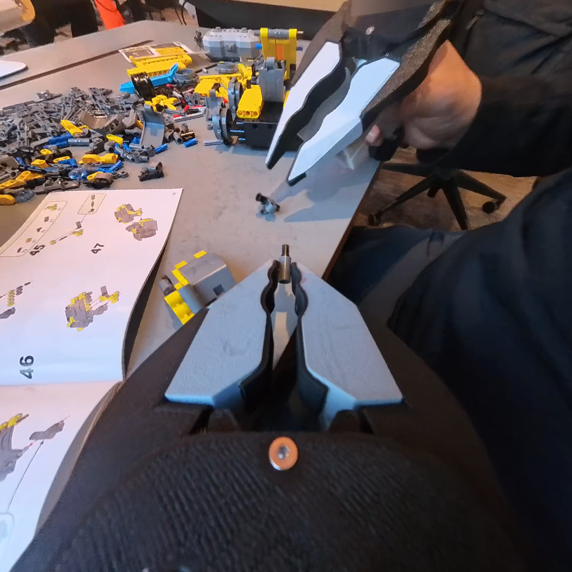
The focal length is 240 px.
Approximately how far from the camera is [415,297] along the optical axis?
22.7 cm

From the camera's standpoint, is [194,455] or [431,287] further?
[431,287]

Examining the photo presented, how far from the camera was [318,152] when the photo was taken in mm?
179

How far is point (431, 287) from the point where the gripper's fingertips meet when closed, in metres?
0.141

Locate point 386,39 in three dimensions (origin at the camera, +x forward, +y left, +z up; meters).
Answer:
(0.162, -0.068, 0.167)

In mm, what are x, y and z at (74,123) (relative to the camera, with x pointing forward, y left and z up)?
(303, 267, 205)

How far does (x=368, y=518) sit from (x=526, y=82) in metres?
0.342

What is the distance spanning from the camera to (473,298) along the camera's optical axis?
0.543ft

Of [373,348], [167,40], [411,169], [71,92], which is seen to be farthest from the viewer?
[411,169]

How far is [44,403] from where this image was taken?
0.118m

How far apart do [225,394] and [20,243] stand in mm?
242

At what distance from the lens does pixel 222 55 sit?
1.474 feet

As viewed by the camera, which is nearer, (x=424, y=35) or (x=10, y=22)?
(x=424, y=35)

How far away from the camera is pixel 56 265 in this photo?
17.4cm

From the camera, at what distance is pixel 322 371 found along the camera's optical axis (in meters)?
0.071

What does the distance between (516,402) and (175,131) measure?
38.8 cm

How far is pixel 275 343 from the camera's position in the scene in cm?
15.1

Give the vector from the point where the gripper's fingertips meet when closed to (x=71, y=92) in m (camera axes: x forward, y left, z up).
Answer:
(0.218, 0.331, 0.284)

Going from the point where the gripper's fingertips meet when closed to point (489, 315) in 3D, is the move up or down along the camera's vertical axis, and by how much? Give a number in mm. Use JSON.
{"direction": "down", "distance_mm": 33}

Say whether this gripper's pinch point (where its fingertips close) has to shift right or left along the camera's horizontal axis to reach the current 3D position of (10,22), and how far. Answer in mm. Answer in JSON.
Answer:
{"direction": "left", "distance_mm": 434}

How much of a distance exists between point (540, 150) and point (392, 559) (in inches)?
13.40

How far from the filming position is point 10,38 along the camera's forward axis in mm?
1710

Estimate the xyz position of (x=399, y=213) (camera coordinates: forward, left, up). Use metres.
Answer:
(1.226, -0.579, 0.372)

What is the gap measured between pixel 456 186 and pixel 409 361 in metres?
1.318

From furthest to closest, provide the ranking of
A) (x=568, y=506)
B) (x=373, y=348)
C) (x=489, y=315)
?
(x=489, y=315)
(x=568, y=506)
(x=373, y=348)

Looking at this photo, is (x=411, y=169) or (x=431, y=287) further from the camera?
(x=411, y=169)
